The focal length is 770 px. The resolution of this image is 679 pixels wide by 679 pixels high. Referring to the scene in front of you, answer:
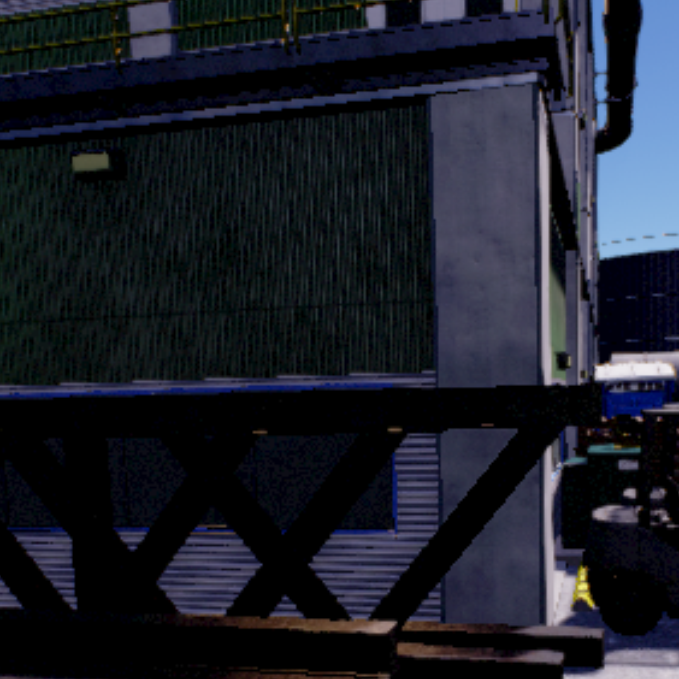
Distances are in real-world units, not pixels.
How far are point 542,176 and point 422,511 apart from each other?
330 centimetres

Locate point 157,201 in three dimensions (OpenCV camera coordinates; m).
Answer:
(-1.73, -1.28, 8.42)

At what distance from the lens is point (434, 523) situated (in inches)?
284

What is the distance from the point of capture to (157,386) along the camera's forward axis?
8311mm

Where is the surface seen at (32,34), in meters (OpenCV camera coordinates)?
(-6.27, -6.16, 18.97)

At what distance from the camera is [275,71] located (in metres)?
13.3

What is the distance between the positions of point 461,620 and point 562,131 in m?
10.6

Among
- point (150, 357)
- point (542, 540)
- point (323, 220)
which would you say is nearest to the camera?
point (542, 540)

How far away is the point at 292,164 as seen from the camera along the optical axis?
7.94 metres

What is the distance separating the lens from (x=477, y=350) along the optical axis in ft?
22.9

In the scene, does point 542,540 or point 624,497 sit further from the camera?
point 624,497

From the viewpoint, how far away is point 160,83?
13956 millimetres

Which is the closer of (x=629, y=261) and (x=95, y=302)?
(x=95, y=302)

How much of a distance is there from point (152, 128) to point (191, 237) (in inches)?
41.7

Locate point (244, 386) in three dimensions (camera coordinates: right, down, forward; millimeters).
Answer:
(-906, 534, 8024)

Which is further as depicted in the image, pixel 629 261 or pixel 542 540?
pixel 629 261

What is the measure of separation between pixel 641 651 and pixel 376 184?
5024 millimetres

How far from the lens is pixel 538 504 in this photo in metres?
6.69

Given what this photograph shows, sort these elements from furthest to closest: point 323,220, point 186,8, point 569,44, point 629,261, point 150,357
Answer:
point 629,261
point 186,8
point 569,44
point 150,357
point 323,220

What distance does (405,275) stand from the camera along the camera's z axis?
24.6 ft

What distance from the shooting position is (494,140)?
7.07 metres

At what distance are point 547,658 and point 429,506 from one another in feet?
7.06

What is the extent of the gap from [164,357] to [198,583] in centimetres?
236
